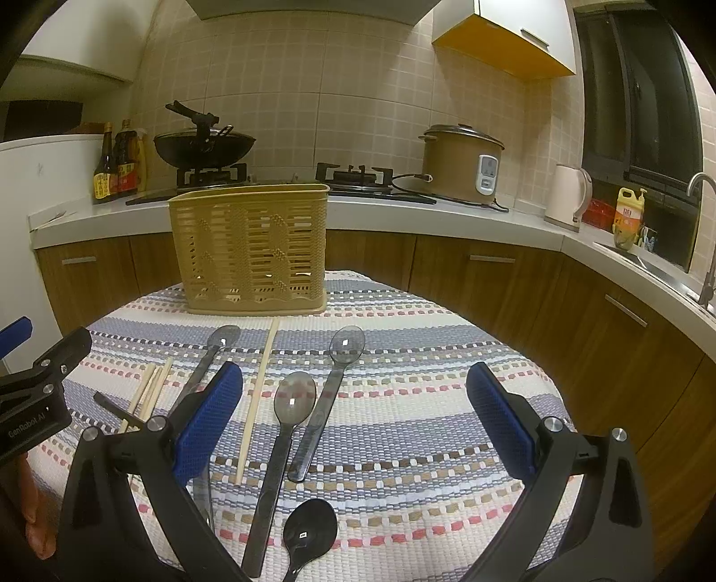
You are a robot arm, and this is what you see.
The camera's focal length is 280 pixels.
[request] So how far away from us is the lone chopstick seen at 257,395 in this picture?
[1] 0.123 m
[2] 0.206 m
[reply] 2
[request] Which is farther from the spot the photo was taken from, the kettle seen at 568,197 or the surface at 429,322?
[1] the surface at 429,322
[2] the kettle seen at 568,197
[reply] 2
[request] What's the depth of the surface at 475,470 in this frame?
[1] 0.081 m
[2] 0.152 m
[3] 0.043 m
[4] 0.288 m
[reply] 2
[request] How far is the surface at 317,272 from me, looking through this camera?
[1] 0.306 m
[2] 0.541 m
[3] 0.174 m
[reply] 1
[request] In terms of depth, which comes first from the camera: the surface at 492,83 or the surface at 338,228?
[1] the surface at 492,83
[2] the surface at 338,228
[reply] 2
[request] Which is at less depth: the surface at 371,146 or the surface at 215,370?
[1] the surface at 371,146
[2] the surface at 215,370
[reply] 2
